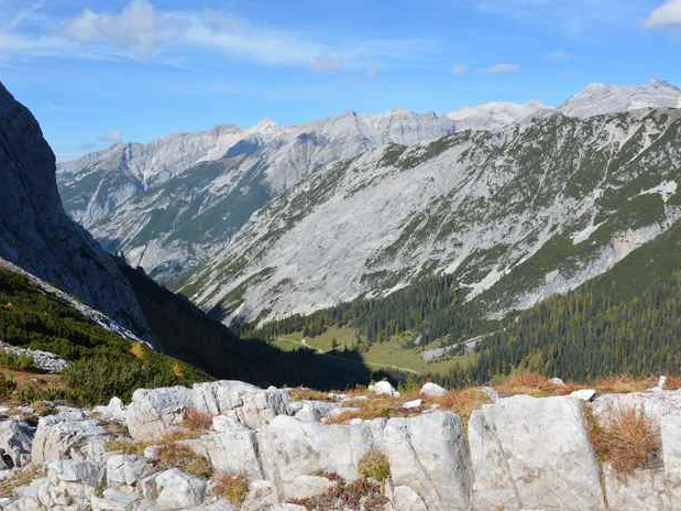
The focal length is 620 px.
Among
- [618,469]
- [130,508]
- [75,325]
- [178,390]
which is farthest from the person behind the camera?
[75,325]

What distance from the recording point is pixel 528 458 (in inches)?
564

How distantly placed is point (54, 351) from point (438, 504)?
2503 centimetres

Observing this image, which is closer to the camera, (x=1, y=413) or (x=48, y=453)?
(x=48, y=453)

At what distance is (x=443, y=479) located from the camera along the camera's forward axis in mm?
14678

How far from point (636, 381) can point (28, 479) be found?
710 inches

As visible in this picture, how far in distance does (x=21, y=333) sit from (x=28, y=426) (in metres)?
15.1

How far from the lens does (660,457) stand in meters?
13.3

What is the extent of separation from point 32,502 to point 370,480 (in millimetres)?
9303

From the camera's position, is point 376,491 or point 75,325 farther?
point 75,325

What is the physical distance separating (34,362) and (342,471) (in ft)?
62.7

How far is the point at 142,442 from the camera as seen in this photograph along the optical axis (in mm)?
18793

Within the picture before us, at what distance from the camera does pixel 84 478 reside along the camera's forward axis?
17045mm

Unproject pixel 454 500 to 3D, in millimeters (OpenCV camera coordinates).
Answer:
(2672, 5710, 14513)

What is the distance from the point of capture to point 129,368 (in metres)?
30.2

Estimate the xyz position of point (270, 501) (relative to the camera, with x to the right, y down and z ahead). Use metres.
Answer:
(-1.78, 6.22, 15.77)

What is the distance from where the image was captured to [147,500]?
16364mm

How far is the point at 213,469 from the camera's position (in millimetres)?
16869

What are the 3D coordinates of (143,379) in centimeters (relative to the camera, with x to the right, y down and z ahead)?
(-937, 589, 2961)

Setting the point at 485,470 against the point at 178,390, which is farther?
the point at 178,390

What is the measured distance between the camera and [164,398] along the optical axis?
2060 cm

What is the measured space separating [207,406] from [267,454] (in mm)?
4827

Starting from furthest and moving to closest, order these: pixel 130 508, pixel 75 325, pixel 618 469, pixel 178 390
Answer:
1. pixel 75 325
2. pixel 178 390
3. pixel 130 508
4. pixel 618 469
